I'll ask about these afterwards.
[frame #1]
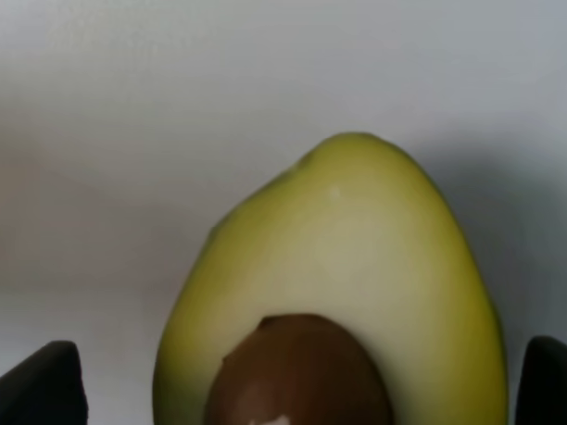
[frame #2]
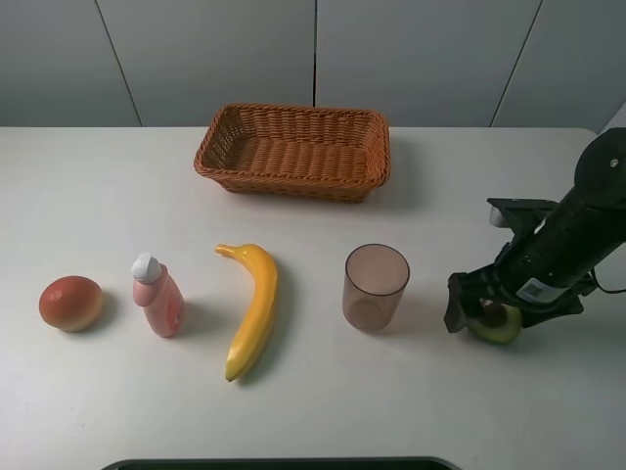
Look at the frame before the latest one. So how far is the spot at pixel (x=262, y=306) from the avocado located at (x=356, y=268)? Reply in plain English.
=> distance from the spot at pixel (x=262, y=306) to the avocado located at (x=356, y=268) is roughly 2.0 cm
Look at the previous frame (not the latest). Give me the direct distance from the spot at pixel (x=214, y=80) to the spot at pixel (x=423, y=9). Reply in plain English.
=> The real-world distance between the spot at pixel (x=214, y=80) and the spot at pixel (x=423, y=9) is approximately 4.7 cm.
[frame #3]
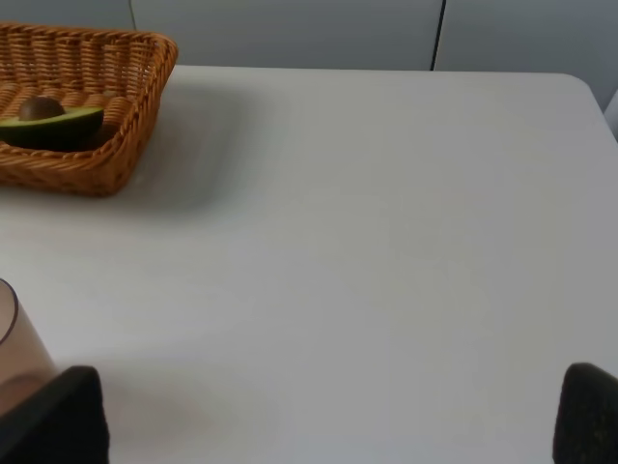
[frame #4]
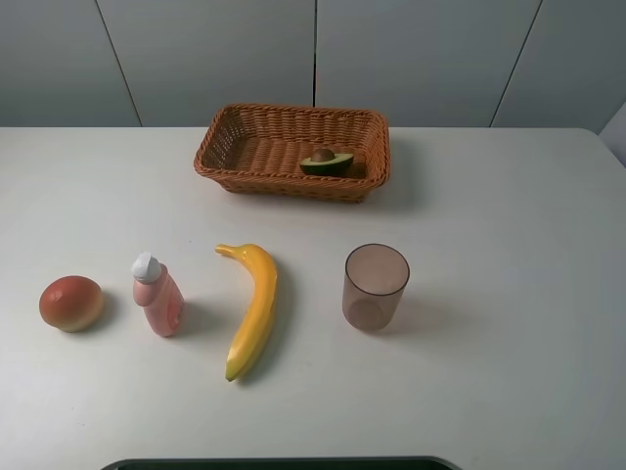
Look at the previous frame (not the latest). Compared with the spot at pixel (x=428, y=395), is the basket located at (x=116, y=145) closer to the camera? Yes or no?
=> no
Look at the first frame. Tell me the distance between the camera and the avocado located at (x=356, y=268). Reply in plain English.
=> Along the camera's viewing axis, the avocado located at (x=356, y=268) is 10.5 cm out.
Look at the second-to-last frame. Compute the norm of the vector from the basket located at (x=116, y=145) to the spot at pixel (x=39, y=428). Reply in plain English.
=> distance from the basket located at (x=116, y=145) to the spot at pixel (x=39, y=428) is roughly 40.6 cm
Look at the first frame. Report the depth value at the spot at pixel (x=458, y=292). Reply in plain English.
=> In camera coordinates, the spot at pixel (x=458, y=292) has a depth of 10.1 cm.
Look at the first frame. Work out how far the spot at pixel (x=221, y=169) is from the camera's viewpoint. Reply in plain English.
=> In camera coordinates, the spot at pixel (x=221, y=169) has a depth of 13.3 cm.
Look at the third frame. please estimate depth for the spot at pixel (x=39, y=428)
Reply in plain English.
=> The spot at pixel (x=39, y=428) has a depth from the camera of 9.4 cm.
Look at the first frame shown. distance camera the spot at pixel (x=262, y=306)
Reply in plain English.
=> The spot at pixel (x=262, y=306) lies at roughly 11.0 cm from the camera.
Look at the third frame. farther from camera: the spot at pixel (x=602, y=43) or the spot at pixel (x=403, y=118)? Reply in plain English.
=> From the camera's viewpoint, the farther of the spot at pixel (x=602, y=43) and the spot at pixel (x=403, y=118) is the spot at pixel (x=602, y=43).
